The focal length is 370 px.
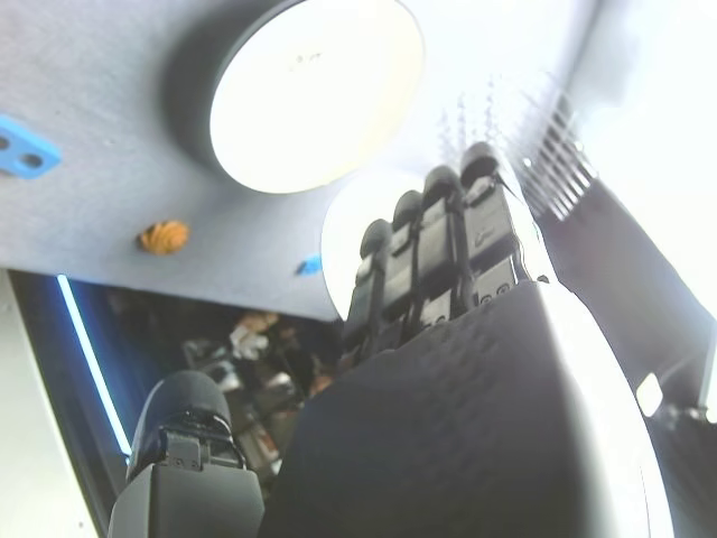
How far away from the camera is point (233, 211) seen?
1.241 feet

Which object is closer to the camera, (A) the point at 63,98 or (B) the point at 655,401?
(A) the point at 63,98

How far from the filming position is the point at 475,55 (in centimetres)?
38.6

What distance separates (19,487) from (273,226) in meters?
0.405

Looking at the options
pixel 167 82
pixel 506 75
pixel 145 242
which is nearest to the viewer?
pixel 167 82

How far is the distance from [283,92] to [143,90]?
0.095 meters

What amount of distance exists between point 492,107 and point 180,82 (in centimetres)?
39.8

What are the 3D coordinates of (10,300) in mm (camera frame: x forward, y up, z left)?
(488, -20, 507)

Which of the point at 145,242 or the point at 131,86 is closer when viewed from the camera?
the point at 131,86

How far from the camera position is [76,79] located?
196 millimetres

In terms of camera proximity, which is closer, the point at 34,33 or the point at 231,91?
the point at 34,33

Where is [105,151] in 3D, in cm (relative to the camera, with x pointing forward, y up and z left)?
(24.4, 9.0, 18.6)

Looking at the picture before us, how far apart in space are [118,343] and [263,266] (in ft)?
0.952

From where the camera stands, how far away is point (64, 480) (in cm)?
42.7

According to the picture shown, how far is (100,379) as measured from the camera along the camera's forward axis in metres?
0.528

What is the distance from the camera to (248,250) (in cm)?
46.0

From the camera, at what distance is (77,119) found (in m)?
0.215

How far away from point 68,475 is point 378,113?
1.793 feet

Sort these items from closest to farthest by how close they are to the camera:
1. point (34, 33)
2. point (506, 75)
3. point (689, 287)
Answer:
1. point (34, 33)
2. point (506, 75)
3. point (689, 287)

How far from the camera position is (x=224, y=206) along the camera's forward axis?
0.364m

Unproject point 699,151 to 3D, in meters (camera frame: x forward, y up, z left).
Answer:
(0.449, 0.167, -0.392)

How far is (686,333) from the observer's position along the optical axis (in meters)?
0.622

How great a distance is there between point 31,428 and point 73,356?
110 millimetres
